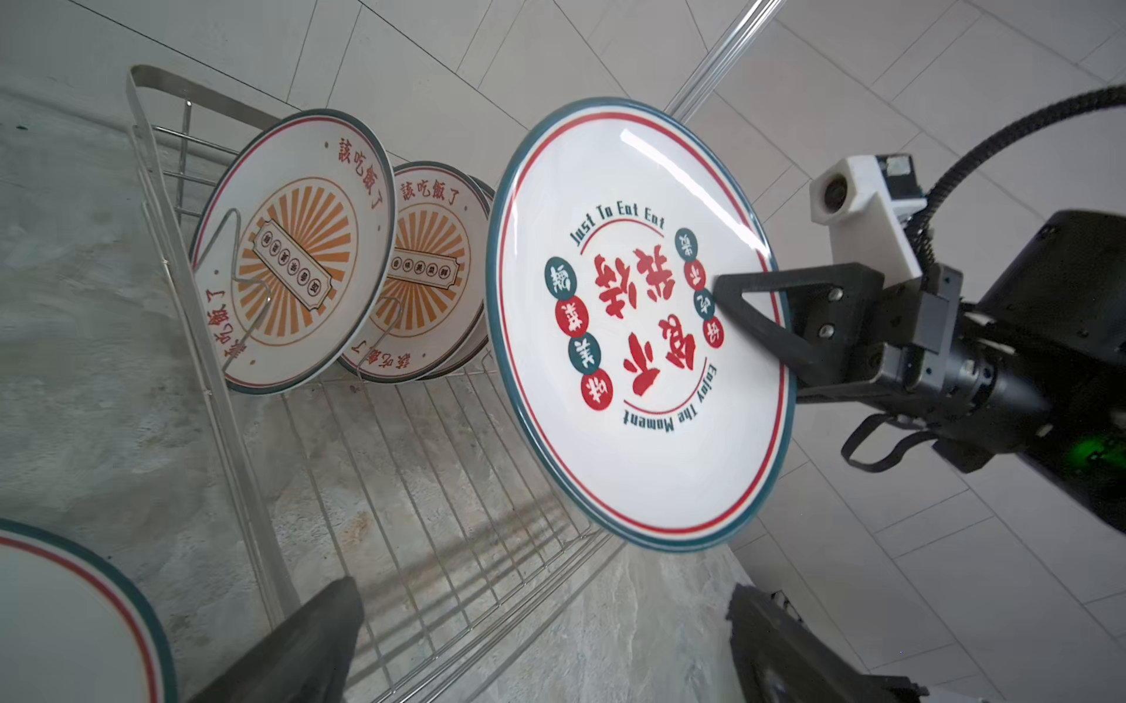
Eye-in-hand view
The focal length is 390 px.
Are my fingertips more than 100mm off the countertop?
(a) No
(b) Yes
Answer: (b)
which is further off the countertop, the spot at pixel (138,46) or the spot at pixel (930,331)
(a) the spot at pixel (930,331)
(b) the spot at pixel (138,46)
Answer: (a)
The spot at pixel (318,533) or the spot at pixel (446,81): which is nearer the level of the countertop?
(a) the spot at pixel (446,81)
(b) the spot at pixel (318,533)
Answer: (b)
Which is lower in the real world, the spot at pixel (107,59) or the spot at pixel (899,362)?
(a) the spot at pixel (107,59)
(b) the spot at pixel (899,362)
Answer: (a)
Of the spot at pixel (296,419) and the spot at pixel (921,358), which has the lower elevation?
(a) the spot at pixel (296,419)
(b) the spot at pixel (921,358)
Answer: (a)
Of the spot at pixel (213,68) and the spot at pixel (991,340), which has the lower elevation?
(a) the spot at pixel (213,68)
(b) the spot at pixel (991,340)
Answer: (a)
